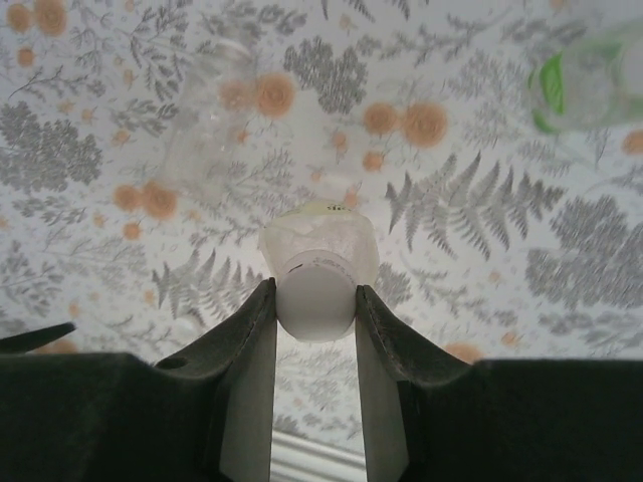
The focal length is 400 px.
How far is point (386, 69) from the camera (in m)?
0.36
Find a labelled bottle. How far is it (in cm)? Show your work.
Location: (588, 87)
Edge pixels: (582, 40), (598, 127)
Span in the image = sqrt((598 - 582)^2 + (127 - 40)^2) = 88 px
Physical span: about 5.3 cm
Depth = focal length * physical span / span in the image = 400 * 5.3 / 88 = 24.1 cm
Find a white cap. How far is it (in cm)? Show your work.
Location: (315, 283)
Edge pixels: (316, 250), (316, 341)
Span in the image = 341 - 250 = 91 px
Physical span: about 3.3 cm
Depth = focal length * physical span / span in the image = 400 * 3.3 / 91 = 14.5 cm
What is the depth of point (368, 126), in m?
0.37
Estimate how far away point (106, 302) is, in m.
0.49
